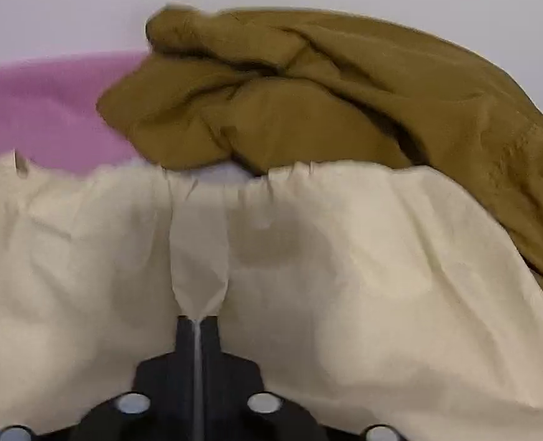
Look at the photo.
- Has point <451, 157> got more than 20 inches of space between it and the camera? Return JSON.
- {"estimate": false}
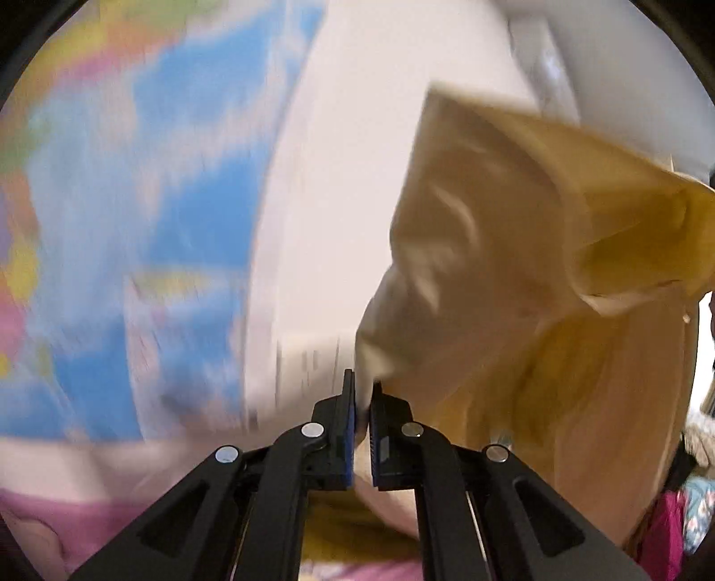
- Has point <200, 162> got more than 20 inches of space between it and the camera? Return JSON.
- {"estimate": false}
